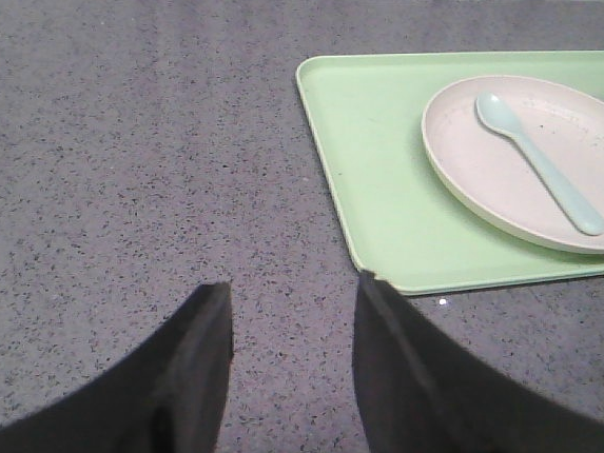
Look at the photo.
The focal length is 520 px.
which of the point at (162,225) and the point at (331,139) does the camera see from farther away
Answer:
the point at (331,139)
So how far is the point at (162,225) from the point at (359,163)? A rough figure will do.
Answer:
16 centimetres
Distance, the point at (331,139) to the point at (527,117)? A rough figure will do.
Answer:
19 centimetres
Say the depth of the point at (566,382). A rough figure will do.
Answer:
31 centimetres
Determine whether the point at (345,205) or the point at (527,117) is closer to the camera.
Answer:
the point at (345,205)
